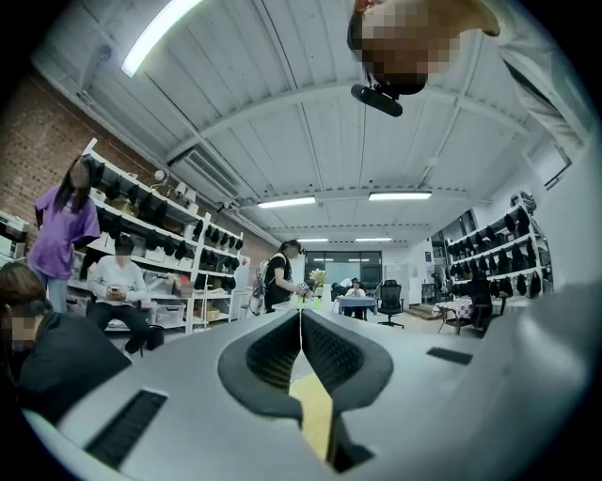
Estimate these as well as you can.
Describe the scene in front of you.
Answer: I see a wide, fisheye view of a workroom with a pale ribbed ceiling, long strip lights and white shelves holding many dark items. Several people are around the room, some standing and some sitting, with tables and chairs towards the back. A pair of dark, textured gripper jaws is in the foreground.
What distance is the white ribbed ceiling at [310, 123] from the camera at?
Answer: around 1.55 metres
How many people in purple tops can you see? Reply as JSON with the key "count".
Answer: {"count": 1}
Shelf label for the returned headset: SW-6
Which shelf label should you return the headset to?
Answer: Shelf SW-6
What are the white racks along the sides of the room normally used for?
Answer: They are normally used for storing and organising things.
